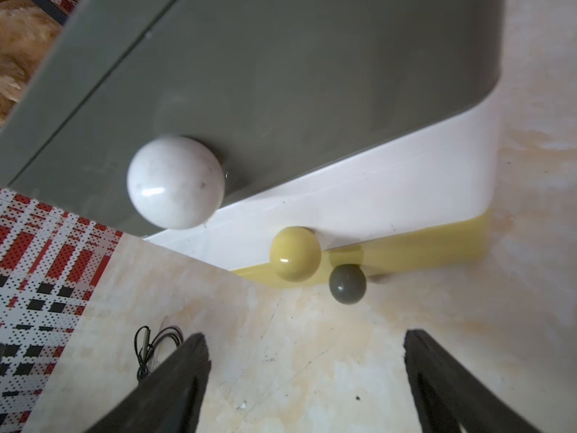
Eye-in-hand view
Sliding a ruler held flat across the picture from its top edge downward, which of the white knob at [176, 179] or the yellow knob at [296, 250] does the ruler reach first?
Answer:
The white knob
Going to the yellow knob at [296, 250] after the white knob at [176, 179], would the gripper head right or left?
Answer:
Right
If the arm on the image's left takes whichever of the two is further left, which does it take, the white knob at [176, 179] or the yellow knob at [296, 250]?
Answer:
The white knob
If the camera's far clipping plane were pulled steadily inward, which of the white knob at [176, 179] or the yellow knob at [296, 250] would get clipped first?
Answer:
The yellow knob
